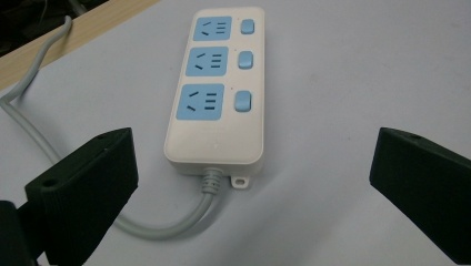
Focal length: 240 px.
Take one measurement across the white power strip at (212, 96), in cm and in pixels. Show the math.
Real span ≈ 6.9 cm
Edge pixels: (176, 96), (263, 98)
Span in the image = √((263 - 176)² + (98 - 96)²) = 87 px
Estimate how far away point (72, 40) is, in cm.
31.6
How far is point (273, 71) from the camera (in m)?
0.230
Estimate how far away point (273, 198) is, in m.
0.173
